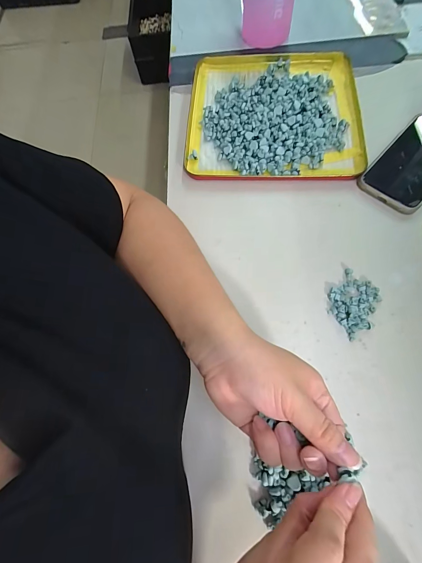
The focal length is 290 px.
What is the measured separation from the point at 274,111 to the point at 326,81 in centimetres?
11.1

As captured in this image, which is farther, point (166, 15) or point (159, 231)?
point (166, 15)

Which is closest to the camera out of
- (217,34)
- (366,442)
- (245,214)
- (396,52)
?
(366,442)

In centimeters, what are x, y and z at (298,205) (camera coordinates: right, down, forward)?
(11.2, -9.8, 36.6)

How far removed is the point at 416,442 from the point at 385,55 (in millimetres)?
600

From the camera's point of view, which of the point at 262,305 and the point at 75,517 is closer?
the point at 75,517

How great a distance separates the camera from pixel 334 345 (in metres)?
0.300

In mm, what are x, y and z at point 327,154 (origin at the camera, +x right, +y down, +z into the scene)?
(158, -173, 389)

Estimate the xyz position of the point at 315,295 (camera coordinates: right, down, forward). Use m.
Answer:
(0.119, 0.016, 0.322)

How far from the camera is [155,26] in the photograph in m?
1.855

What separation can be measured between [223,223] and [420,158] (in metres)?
0.261

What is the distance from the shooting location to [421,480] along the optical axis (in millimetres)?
255

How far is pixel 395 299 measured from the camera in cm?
31.9

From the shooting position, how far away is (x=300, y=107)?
1.321 feet

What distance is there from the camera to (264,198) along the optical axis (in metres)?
0.378

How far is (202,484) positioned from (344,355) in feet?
0.610

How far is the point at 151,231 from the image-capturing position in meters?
0.294

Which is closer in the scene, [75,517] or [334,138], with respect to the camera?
[75,517]

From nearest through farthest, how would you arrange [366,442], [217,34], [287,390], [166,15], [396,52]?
[287,390] → [366,442] → [396,52] → [217,34] → [166,15]

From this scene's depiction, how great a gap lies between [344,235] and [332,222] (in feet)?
0.074

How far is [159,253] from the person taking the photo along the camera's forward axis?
279 mm

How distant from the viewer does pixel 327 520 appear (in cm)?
15.6

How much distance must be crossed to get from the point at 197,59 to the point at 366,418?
58.9cm
